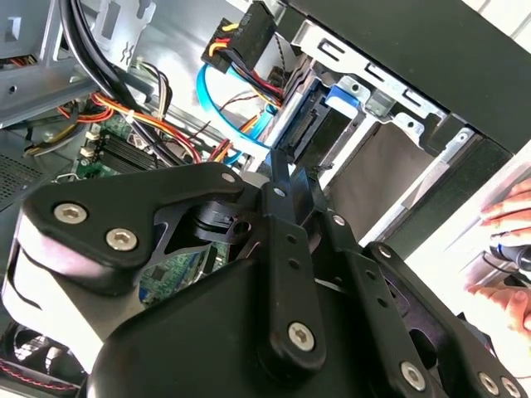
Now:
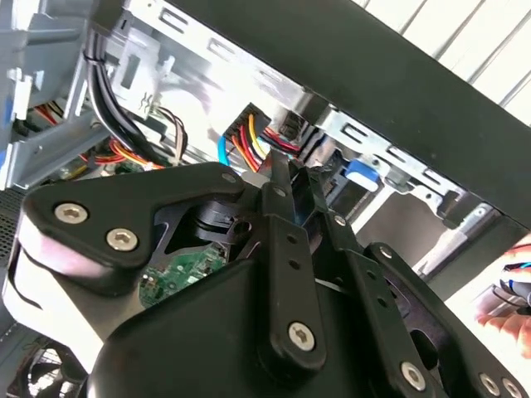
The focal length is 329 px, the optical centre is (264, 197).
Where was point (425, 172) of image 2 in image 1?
[405, 93]
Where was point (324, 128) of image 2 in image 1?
[301, 45]
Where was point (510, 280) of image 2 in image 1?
[499, 245]
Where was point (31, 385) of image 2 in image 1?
[16, 350]
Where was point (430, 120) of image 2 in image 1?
[408, 31]
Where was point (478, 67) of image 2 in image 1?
hidden
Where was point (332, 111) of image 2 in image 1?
[309, 27]
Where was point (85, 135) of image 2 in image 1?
[65, 87]
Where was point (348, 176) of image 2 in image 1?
[328, 102]
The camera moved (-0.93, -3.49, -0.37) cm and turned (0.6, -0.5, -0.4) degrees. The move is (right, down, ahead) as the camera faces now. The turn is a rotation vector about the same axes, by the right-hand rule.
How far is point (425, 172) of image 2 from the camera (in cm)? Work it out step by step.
In image 1: (405, 93)
Lens distortion: small
Corrected for the turn = (405, 93) rotated by (-0.6, 0.5, 0.4) degrees = (409, 97)
Shift in y = 97 − 172 = -75 px
Pixels from centre = 97 − 197 = -100 px
Depth = (focal length × move down − pixels from centre × move ahead) / shift = (329 × (-3.49) − (-100) × (-0.37)) / (-75) = (-1148.21 − 37) / (-75) = -1185.21 / (-75) = 15.8 cm
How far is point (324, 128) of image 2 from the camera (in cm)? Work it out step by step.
In image 1: (301, 45)
Lens distortion: small
Corrected for the turn = (301, 45) rotated by (-0.6, 0.5, 0.4) degrees = (305, 49)
Shift in y = 49 − 128 = -79 px
Pixels from centre = 49 − 197 = -148 px
Depth = (focal length × move down − pixels from centre × move ahead) / shift = (329 × (-3.49) − (-148) × (-0.37)) / (-79) = (-1148.21 − 54.76) / (-79) = -1202.97 / (-79) = 15.2 cm
